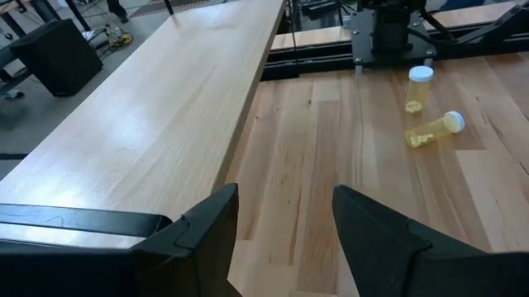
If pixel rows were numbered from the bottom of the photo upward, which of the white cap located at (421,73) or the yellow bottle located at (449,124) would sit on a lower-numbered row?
the yellow bottle
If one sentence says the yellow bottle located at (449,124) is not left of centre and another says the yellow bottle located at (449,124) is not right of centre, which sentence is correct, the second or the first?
the first
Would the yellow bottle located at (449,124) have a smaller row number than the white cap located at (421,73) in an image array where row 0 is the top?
no
